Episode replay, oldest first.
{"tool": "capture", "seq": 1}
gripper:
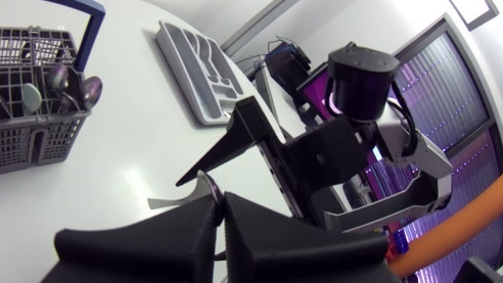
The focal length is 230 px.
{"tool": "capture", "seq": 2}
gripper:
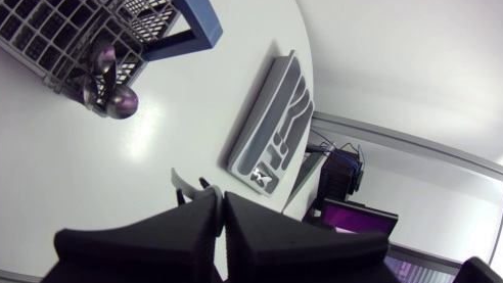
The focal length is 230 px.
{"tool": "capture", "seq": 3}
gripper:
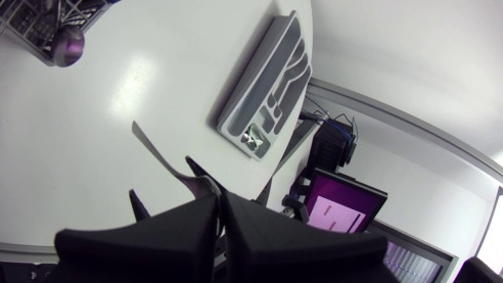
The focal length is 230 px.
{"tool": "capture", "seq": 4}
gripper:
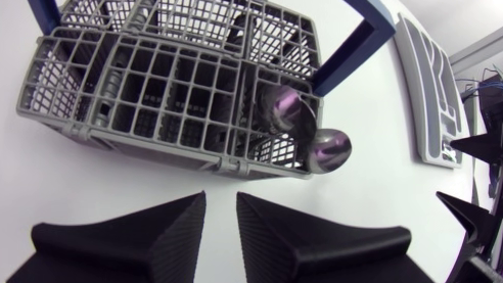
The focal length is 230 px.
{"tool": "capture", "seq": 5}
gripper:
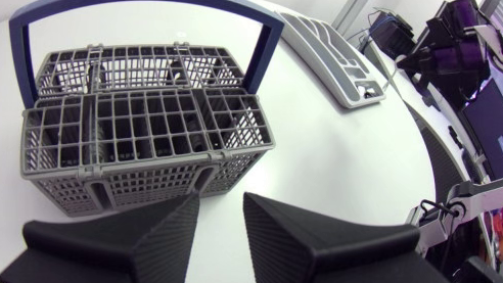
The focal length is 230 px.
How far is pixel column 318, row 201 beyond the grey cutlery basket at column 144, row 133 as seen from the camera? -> 17.9 centimetres
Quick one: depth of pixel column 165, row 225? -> 6.2 centimetres
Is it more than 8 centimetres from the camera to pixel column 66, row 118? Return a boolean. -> True
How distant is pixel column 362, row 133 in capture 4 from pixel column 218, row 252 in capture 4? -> 27.5 centimetres
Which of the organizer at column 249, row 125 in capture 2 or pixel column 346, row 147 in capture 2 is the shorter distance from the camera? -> The organizer at column 249, row 125 in capture 2
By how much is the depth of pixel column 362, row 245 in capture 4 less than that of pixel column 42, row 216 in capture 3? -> 17.7 centimetres
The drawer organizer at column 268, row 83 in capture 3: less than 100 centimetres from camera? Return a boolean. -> True
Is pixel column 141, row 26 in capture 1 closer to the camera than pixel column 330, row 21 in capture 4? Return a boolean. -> False
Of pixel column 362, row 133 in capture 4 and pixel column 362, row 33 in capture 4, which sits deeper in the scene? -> Pixel column 362, row 133 in capture 4
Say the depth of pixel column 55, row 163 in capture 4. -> 19.0 centimetres
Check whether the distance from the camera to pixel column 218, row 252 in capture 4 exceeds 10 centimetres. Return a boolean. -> True
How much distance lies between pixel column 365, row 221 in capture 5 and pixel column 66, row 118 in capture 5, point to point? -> 45.6 centimetres
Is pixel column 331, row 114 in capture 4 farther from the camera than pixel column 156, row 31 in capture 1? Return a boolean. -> False
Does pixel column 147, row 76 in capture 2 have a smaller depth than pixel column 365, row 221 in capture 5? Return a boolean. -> True
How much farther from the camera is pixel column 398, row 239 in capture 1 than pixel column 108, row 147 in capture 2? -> 140.5 centimetres
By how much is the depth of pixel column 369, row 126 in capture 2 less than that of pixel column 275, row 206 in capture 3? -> 36.7 centimetres
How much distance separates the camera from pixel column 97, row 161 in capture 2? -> 27.1 centimetres
